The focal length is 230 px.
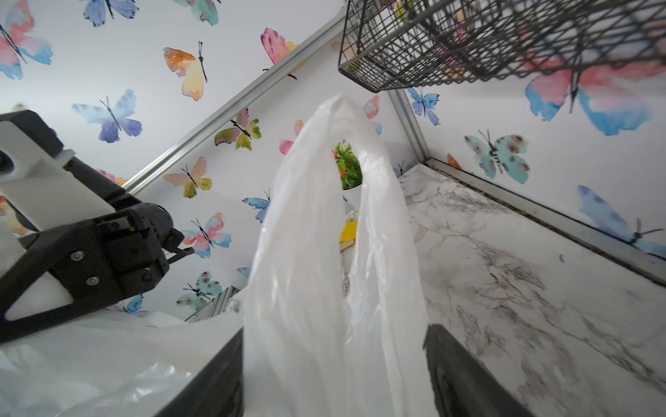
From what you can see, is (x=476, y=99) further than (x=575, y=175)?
Yes

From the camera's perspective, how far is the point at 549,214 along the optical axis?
356mm

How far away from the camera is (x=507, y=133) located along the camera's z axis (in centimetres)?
37.0

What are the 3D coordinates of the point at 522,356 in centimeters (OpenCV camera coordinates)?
(20.0, 14.8, 24.8)

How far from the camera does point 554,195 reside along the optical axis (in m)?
0.348

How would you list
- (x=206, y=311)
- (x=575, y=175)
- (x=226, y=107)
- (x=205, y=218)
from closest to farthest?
1. (x=575, y=175)
2. (x=226, y=107)
3. (x=205, y=218)
4. (x=206, y=311)

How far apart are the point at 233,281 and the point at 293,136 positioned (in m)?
0.490

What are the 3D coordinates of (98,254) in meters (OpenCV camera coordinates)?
(-0.176, 0.033, 0.173)

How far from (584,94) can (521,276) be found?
0.205 m

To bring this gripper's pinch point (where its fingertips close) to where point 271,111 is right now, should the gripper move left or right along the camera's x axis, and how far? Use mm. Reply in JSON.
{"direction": "left", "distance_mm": 168}

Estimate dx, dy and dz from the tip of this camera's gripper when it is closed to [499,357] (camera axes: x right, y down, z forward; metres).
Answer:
(0.182, 0.104, 0.163)

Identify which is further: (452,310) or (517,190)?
(517,190)

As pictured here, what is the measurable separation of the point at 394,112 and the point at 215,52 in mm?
471

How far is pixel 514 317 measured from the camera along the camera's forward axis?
0.277 m

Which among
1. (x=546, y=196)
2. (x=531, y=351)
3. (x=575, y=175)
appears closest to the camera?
(x=531, y=351)

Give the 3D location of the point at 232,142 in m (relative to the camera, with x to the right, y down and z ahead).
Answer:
(-0.278, -0.162, 0.631)

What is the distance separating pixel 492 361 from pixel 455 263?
137mm

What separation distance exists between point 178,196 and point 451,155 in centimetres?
73.7

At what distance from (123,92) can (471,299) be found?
0.821 metres

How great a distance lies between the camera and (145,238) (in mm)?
196

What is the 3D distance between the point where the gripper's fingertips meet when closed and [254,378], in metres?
0.033

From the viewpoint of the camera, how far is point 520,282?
0.984ft

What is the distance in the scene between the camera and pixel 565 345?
235 millimetres

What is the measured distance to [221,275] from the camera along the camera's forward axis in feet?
2.510

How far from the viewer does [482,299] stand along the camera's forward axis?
0.311m

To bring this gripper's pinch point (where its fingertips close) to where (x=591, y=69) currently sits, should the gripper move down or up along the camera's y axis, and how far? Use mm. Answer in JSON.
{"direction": "up", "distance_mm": 176}

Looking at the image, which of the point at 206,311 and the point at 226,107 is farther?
the point at 206,311
